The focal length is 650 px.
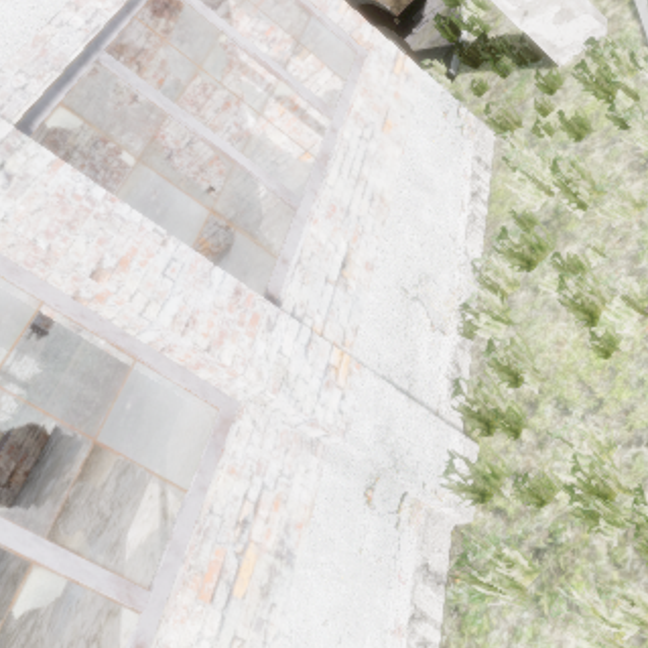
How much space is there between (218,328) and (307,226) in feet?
5.06

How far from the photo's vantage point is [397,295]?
5.65m

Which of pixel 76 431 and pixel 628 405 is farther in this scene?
pixel 76 431

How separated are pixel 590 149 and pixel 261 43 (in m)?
3.74

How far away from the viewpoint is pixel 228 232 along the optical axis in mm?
10014

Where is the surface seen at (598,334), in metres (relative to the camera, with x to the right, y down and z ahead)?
(1.97, 0.04, 4.96)

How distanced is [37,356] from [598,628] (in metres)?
33.6

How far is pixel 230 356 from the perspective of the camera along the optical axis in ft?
13.5

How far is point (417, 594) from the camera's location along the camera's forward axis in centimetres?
470

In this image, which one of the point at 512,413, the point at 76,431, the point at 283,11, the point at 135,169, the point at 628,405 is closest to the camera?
the point at 628,405

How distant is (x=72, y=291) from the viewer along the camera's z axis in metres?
3.85

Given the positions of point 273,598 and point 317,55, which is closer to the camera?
point 273,598

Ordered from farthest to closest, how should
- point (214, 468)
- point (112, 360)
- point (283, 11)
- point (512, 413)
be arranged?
point (112, 360) → point (283, 11) → point (512, 413) → point (214, 468)

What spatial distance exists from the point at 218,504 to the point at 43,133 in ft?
22.1

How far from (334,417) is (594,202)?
310cm

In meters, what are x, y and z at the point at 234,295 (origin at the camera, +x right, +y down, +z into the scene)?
(-0.61, -0.21, 4.31)

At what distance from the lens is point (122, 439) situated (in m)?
8.91

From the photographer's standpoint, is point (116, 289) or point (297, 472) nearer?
point (116, 289)

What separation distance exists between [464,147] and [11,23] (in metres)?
4.88

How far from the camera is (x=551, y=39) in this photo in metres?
7.22

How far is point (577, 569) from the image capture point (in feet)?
13.7

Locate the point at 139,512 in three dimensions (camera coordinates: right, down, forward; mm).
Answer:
(-1940, 1913, 6886)

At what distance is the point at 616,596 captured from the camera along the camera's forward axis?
3.59 m
